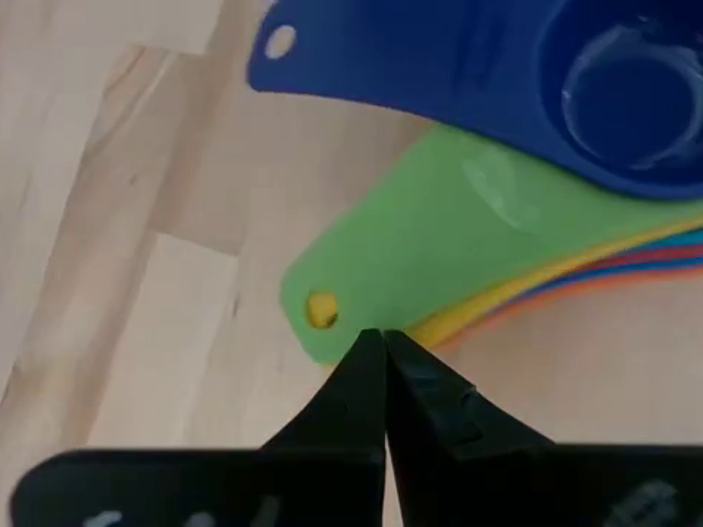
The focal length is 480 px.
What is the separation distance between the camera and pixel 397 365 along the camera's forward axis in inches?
3.36

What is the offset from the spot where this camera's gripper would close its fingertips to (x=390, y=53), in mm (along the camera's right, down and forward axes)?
(2, -69, 4)

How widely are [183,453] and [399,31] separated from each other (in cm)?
10.7

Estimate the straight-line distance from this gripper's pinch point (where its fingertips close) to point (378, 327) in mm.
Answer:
6

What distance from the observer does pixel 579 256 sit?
104 mm

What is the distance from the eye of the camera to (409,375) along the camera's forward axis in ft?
0.266

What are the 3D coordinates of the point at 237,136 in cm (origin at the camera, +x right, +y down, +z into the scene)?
(-4.7, -5.3, 19.7)

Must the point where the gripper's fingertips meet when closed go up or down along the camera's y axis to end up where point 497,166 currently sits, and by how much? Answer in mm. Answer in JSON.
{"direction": "up", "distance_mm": 41}

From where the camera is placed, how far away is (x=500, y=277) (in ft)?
0.350

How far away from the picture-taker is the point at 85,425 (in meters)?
0.198

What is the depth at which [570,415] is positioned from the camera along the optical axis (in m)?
0.157

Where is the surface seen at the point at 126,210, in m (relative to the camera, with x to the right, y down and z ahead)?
(-0.099, -0.023, 0.206)

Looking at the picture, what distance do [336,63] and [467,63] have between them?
32 mm

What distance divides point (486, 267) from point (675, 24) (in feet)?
0.265

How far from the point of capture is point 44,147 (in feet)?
0.722

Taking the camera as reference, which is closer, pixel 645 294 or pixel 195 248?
pixel 645 294

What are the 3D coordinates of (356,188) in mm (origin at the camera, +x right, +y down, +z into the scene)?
(2, -29, 182)

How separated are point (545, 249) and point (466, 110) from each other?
0.035m

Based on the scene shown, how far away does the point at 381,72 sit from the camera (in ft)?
0.371

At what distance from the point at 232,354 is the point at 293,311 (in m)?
0.076

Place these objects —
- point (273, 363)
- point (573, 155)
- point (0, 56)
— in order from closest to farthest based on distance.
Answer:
point (573, 155)
point (273, 363)
point (0, 56)

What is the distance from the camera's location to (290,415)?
0.178 metres

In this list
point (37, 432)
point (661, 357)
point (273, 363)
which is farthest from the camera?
point (37, 432)

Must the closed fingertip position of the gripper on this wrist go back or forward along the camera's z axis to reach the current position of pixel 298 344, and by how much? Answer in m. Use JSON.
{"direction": "forward", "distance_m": 0.071}

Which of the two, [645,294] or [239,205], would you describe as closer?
[645,294]

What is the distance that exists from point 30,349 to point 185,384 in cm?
8.1

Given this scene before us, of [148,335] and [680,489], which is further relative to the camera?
[148,335]
